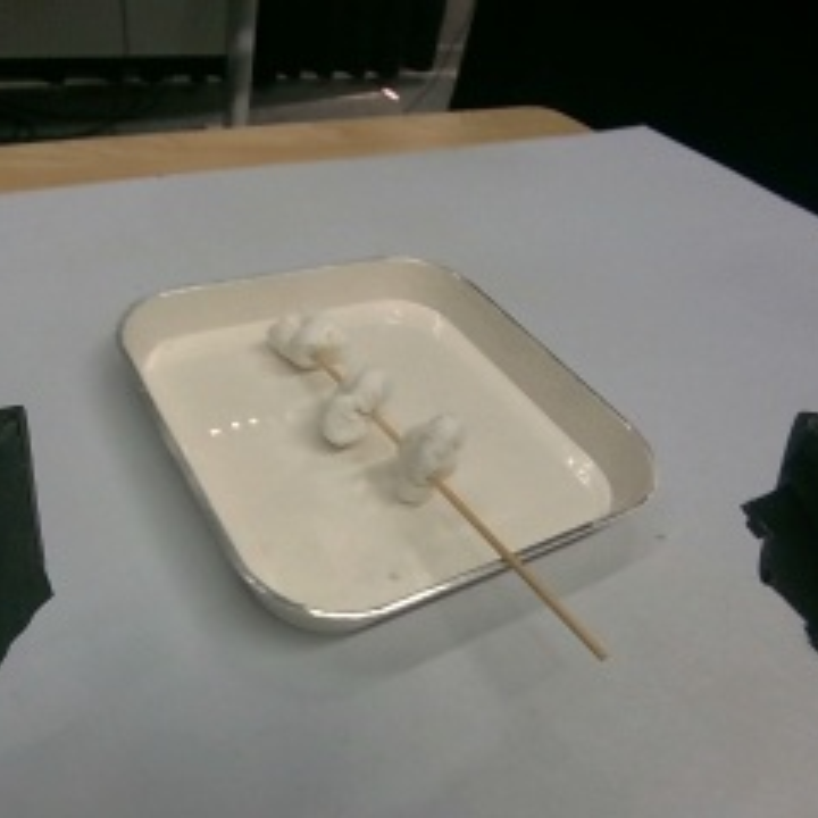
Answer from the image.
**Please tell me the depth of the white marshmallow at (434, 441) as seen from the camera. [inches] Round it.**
9 in

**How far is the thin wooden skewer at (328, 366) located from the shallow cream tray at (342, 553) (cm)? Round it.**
8 cm

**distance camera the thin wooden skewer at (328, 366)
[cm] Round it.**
27 cm

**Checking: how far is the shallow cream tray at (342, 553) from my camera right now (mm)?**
219 mm

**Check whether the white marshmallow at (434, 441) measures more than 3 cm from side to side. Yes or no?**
No

